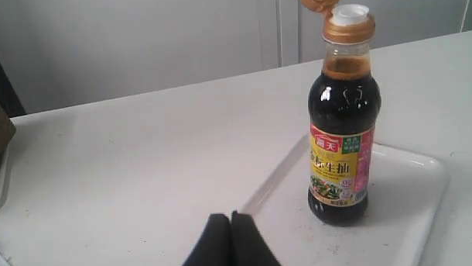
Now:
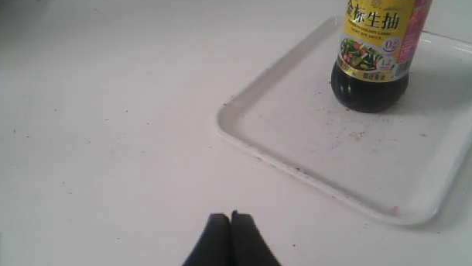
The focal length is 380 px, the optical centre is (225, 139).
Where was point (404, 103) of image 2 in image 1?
[369, 214]
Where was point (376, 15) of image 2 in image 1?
[331, 165]
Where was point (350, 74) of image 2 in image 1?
[321, 200]
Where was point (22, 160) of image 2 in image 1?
out of view
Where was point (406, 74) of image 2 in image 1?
[365, 196]
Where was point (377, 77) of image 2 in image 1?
[341, 203]
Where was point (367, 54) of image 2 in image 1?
[330, 188]
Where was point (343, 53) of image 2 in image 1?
[313, 185]
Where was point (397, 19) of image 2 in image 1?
[347, 166]
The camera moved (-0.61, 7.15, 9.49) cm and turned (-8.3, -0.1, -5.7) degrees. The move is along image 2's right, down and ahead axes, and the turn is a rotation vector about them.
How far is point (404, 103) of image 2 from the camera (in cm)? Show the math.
In image 1: (369, 214)
Lens distortion: small
Corrected for the turn = (369, 214) rotated by (8.3, 0.1, 5.7) degrees = (362, 172)
Parallax in y = 172 − 103 = 69 px
Pixels from centre = 172 − 139 = 33 px
Depth = (focal length × move down − pixels from centre × move ahead) ÷ parallax = (380 × 7.15 − 33 × 9.49) ÷ 69 = (2717 − 313.17) ÷ 69 = 2403.83 ÷ 69 = 34.8 cm
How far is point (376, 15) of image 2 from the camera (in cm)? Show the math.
In image 1: (331, 165)
Lens distortion: small
Corrected for the turn = (331, 165) rotated by (8.3, 0.1, 5.7) degrees = (331, 120)
Parallax in y = 120 − 15 = 105 px
Pixels from centre = 120 − 139 = -19 px
Depth = (focal length × move down − pixels from centre × move ahead) ÷ parallax = (380 × 7.15 − (-19) × 9.49) ÷ 105 = (2717 − (-180.31)) ÷ 105 = 2897.31 ÷ 105 = 27.6 cm
